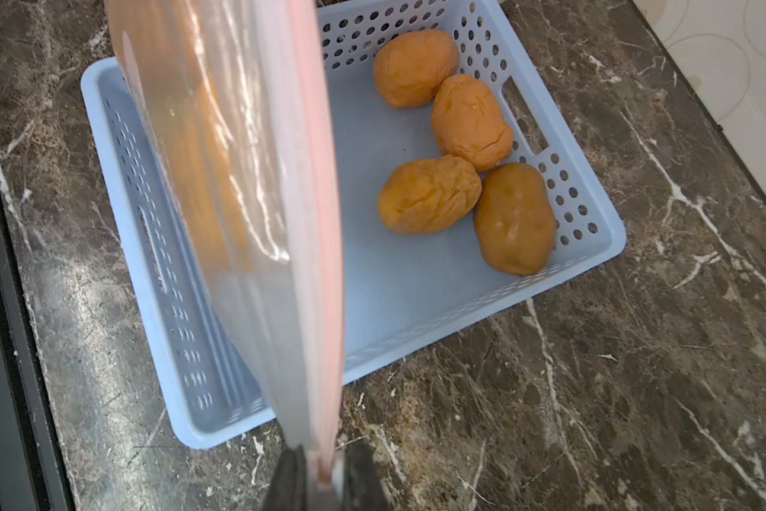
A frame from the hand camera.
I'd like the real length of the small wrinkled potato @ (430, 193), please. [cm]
8.6cm
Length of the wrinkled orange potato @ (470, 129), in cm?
8.4cm
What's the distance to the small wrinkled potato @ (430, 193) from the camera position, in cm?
32.0cm
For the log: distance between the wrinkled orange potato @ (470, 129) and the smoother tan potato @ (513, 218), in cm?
7.9cm
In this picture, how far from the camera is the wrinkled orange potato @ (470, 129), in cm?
34.0cm
